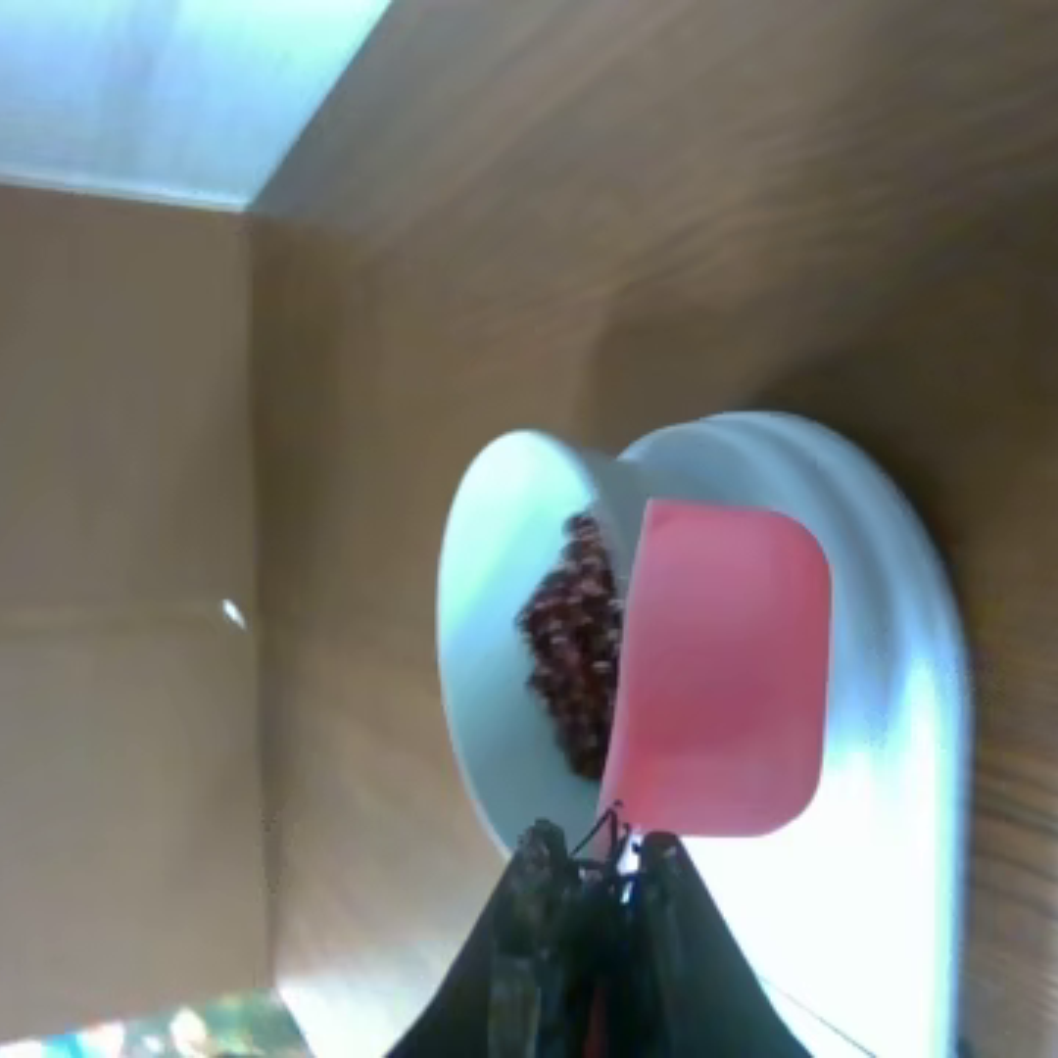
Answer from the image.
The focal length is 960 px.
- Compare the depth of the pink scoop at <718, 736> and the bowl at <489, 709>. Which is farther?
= bowl
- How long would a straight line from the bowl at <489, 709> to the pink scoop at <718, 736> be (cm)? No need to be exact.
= 21
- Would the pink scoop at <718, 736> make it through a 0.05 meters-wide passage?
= yes
